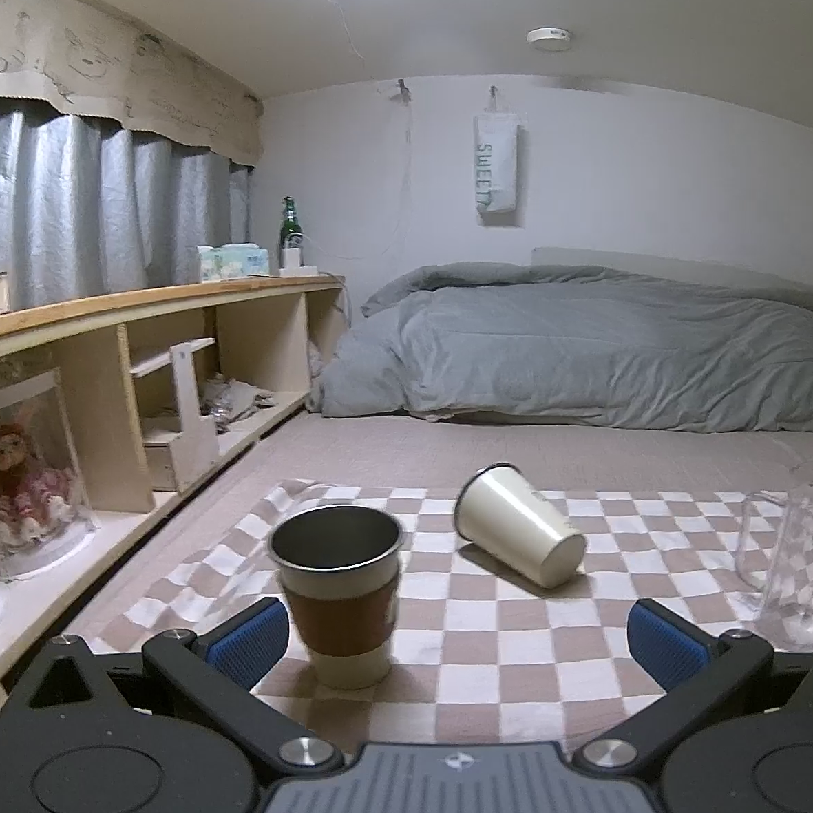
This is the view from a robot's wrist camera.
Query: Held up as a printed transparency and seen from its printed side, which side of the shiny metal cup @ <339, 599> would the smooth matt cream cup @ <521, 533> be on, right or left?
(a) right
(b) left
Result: a
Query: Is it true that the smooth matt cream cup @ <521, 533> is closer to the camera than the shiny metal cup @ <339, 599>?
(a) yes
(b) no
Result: b
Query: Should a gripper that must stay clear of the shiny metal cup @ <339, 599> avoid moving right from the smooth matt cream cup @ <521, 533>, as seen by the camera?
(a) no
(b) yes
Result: a
